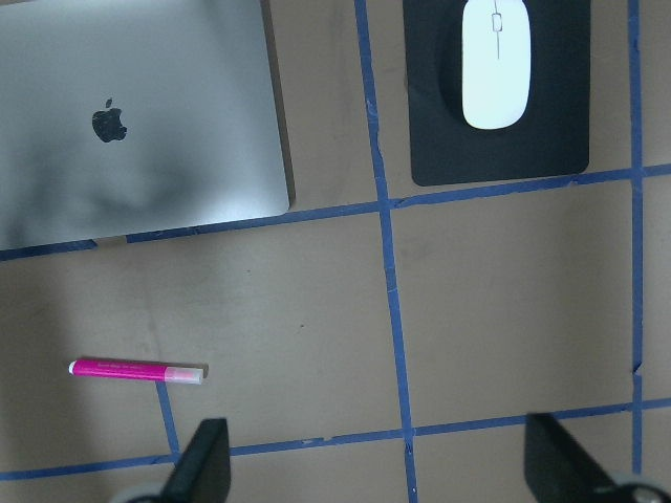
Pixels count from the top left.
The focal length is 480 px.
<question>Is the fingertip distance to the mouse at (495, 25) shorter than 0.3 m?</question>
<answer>Nope</answer>
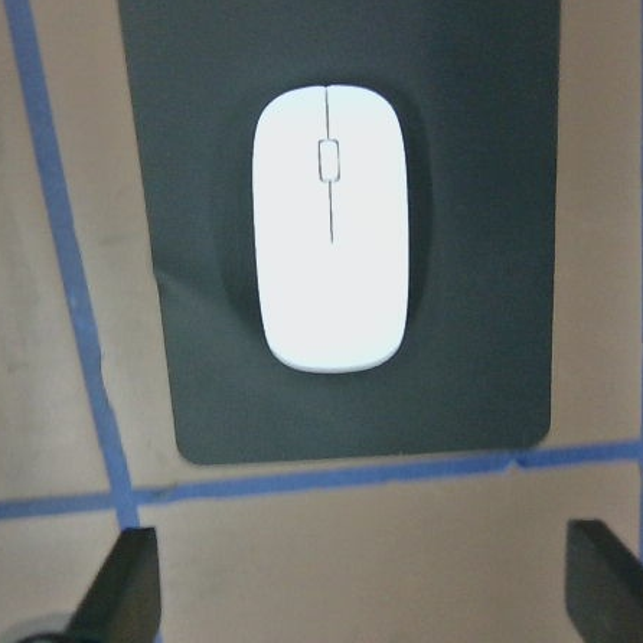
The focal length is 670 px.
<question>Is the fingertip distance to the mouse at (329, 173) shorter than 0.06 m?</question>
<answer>Nope</answer>
